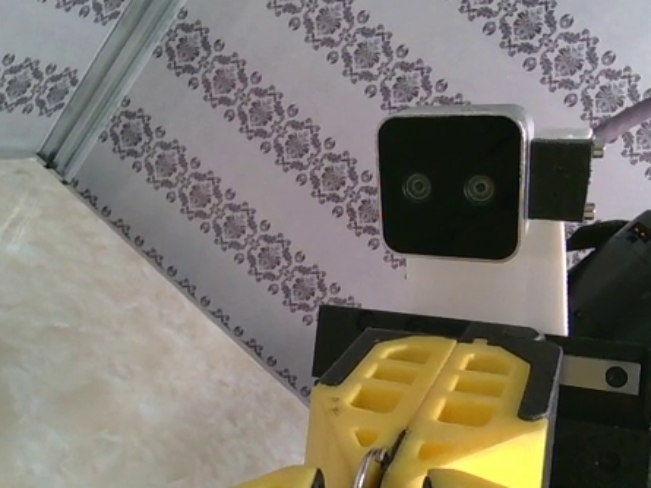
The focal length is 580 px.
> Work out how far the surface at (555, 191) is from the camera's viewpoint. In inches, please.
Maybe 6.2 in.
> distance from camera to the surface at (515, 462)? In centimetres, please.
Roughly 10.2 cm.
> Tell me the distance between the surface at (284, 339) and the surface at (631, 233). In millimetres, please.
It comes to 568 mm.
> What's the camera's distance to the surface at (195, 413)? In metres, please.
Looks like 0.529 m.
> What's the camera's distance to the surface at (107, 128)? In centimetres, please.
It's roughly 77.9 cm from the lens.
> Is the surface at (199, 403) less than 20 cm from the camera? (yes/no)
No.
